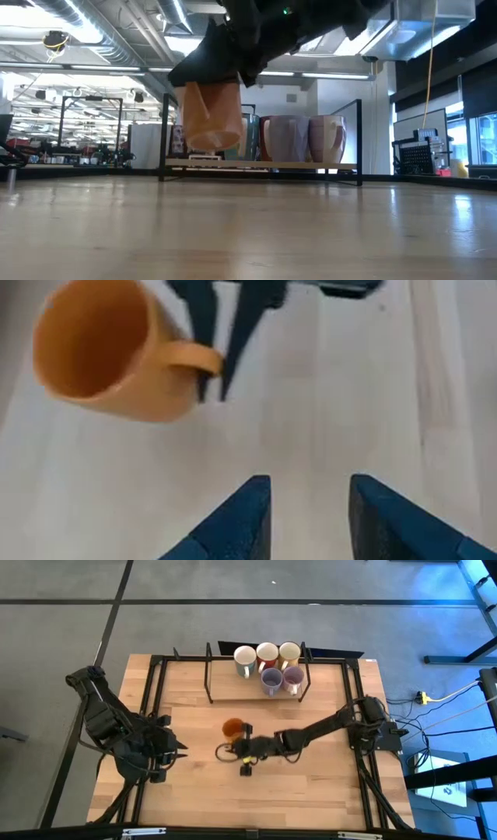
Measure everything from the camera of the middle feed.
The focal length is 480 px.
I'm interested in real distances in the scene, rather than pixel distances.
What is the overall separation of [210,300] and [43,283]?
0.301 metres

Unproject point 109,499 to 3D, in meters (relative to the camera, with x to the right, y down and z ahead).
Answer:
(-0.118, 0.067, 0.413)

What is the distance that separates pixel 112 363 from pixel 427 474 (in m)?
0.275

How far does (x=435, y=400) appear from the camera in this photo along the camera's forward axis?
1.451ft

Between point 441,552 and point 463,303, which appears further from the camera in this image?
point 463,303

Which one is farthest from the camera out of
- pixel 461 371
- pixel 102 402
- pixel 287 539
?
pixel 461 371

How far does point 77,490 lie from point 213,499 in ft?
0.382

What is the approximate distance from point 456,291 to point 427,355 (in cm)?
8.9

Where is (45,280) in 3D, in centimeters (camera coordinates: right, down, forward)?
(-21.6, -14.8, 51.3)

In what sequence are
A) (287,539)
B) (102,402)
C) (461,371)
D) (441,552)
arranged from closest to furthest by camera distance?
(441,552)
(102,402)
(287,539)
(461,371)

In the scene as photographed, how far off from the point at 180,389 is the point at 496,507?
28.2cm

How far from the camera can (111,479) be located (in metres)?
0.420

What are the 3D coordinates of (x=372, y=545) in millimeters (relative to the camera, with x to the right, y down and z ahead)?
(23, 23, 87)

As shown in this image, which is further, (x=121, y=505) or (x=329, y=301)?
(x=329, y=301)

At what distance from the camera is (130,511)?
1.338ft

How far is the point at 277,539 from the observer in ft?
1.294

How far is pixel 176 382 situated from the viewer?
31.1cm

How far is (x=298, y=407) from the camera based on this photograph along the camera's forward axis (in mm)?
442

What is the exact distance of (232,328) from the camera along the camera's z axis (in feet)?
0.984

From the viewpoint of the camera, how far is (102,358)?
33.7 cm

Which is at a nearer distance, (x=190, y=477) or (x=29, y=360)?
(x=190, y=477)

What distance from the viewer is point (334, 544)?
39.1 centimetres

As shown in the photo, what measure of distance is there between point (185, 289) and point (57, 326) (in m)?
0.088
